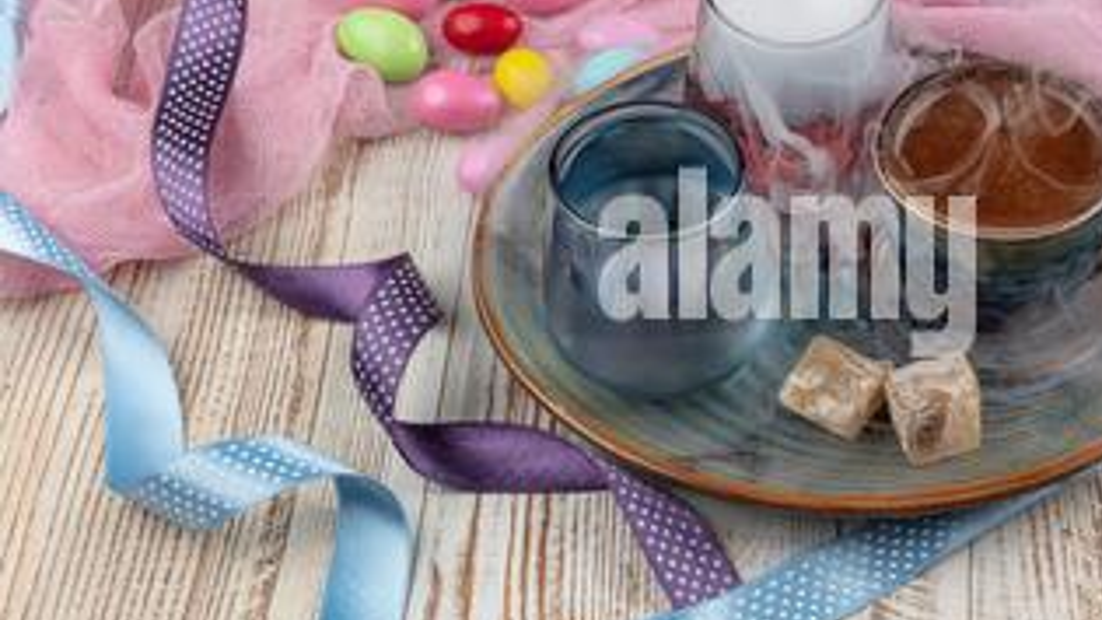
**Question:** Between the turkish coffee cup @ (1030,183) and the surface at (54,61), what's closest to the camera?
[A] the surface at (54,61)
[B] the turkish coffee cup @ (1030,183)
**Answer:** [B] the turkish coffee cup @ (1030,183)

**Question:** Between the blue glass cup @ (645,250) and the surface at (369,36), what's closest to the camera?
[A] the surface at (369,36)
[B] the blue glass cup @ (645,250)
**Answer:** [B] the blue glass cup @ (645,250)

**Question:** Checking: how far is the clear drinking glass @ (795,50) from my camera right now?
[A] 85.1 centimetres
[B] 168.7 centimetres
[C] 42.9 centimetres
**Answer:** [A] 85.1 centimetres

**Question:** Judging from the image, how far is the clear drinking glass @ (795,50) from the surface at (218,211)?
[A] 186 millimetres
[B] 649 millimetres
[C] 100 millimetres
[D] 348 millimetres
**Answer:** [A] 186 millimetres

